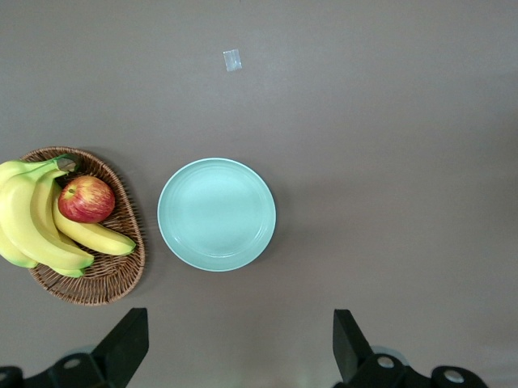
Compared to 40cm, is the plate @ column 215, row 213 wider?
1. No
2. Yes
1. No
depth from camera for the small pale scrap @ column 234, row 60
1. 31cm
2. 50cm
2. 50cm
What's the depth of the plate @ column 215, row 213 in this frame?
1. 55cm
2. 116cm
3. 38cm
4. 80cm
1. 55cm
